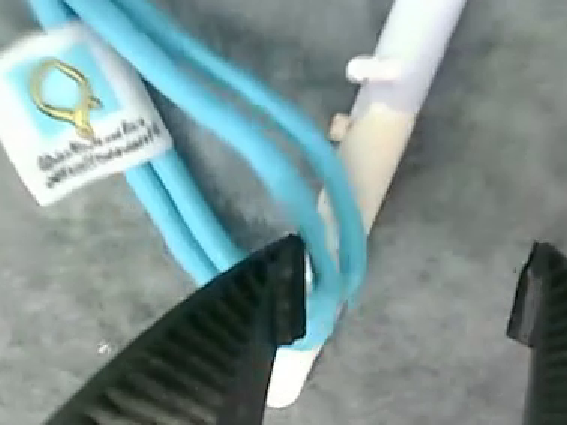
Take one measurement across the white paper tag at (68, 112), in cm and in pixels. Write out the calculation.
True size ≈ 3.0 cm
Endpoints: (30, 37), (101, 177)
Size in pixels = √((101 - 30)² + (177 - 37)²) = 157 px
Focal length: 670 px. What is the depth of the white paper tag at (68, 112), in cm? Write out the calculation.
Distance = focal length × true size / size in pixels = 670 × 3.0 / 157 = 12.8 cm
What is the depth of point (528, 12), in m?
0.136
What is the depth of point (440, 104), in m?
0.141
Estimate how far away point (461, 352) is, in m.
0.159
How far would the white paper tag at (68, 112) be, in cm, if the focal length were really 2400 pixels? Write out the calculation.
Distance = focal length × true size / size in pixels = 2400 × 3.0 / 157 = 45.9 cm
